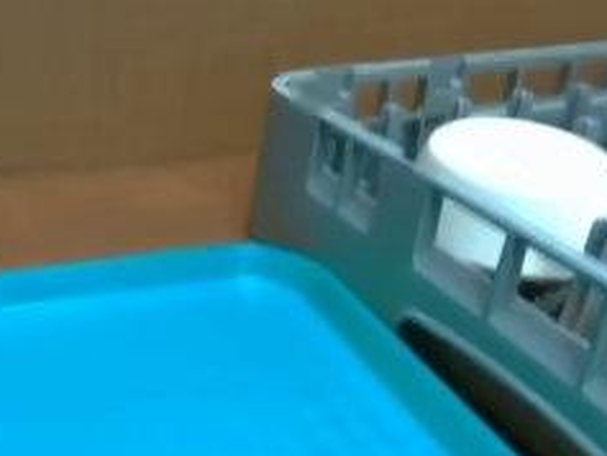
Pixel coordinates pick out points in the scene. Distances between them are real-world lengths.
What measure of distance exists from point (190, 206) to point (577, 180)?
0.253 m

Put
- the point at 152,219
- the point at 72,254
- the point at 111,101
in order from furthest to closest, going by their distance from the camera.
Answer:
1. the point at 111,101
2. the point at 152,219
3. the point at 72,254

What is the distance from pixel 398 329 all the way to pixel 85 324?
16.2 cm

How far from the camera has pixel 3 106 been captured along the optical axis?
0.574 metres

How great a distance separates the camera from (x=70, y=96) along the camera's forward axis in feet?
1.955

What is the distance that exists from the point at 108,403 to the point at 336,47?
400 mm

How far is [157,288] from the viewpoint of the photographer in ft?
1.555

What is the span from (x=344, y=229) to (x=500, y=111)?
0.218 m

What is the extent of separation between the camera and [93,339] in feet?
1.378

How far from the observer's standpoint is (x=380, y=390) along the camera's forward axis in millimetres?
422

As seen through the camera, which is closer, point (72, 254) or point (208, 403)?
point (208, 403)

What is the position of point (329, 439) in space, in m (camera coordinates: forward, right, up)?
(0.383, 0.010, -0.094)

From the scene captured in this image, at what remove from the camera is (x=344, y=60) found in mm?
698

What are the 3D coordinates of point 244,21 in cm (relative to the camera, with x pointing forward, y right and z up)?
(63.9, -4.6, 15.8)

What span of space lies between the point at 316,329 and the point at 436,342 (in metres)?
0.067

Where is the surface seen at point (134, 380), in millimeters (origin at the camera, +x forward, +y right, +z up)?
(398, -82, -74)

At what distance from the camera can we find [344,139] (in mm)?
479

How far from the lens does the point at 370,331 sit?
449 mm

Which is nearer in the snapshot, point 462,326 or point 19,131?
point 462,326

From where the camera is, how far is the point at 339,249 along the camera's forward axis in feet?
1.589

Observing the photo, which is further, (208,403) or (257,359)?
(257,359)

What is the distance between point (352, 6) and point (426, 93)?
0.119 m

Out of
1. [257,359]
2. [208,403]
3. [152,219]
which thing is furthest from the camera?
[152,219]
